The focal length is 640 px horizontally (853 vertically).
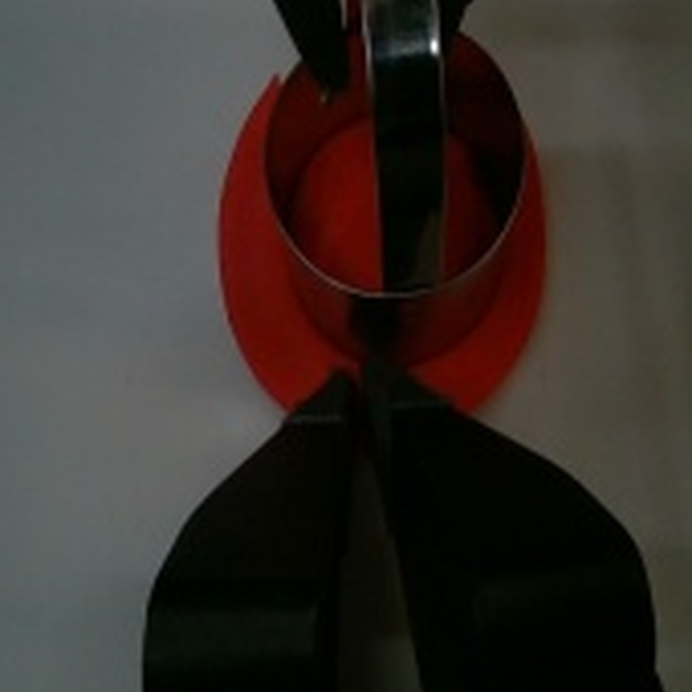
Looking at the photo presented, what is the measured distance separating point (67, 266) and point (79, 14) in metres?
0.066

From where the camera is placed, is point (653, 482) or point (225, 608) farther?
point (653, 482)

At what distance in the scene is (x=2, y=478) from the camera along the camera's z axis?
0.155m

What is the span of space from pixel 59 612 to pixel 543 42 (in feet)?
0.551

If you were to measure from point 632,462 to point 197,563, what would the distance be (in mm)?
109

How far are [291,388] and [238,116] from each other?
2.72 inches

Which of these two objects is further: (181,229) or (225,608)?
(181,229)

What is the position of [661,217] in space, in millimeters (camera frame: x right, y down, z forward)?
(82, -25, 163)

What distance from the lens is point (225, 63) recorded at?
18.4 centimetres

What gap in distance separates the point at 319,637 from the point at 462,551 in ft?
0.062

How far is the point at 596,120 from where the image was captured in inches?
6.77

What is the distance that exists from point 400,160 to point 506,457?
4.3 centimetres

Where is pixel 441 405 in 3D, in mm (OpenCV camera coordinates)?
(18, 8, 118)

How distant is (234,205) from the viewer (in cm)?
15.5

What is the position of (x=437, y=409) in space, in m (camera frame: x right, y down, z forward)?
(0.017, 0.009, 0.117)

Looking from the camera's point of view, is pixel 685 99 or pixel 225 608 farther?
pixel 685 99

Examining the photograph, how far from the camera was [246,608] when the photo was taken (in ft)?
0.237

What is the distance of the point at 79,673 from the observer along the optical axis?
0.464 feet

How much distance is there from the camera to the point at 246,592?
7.4 cm

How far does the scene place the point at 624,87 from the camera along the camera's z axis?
174mm

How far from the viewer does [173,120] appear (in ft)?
0.588
